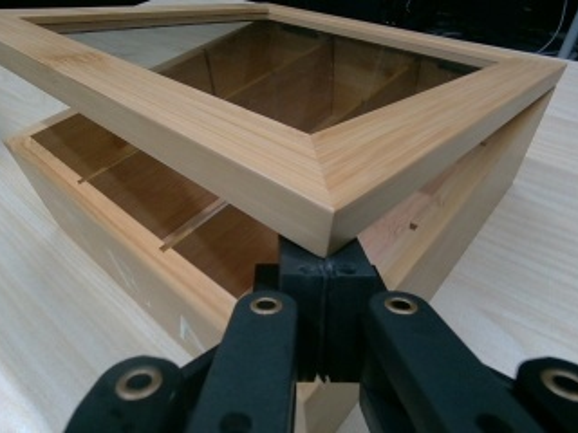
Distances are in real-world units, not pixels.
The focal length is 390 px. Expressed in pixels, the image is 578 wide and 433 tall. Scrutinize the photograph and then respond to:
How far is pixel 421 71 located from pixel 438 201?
0.129 meters

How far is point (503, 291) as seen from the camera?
220 millimetres

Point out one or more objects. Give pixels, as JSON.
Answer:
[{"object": "glass-paned lid", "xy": [300, 163]}]

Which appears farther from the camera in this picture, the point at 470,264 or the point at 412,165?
the point at 470,264

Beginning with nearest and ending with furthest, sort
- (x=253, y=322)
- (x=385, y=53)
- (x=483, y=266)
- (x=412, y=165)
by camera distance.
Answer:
(x=253, y=322) < (x=412, y=165) < (x=483, y=266) < (x=385, y=53)

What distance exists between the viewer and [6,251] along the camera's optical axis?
26.5cm

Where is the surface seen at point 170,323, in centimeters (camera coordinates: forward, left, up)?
(18.9, 5.7, -5.2)

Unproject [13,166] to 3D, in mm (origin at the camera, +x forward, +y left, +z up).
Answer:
(339, 245, 44)

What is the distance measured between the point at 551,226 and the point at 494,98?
129 mm

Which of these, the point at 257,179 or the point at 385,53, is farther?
the point at 385,53

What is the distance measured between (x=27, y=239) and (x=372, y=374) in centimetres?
28.5

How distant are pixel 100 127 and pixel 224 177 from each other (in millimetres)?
204

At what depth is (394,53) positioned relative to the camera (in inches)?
10.48

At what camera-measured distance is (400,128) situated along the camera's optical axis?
11.2cm

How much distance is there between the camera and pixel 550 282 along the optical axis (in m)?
0.222

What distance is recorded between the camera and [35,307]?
23.1 centimetres

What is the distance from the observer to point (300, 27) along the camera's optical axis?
30.2 cm

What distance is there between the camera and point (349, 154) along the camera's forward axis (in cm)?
9.2
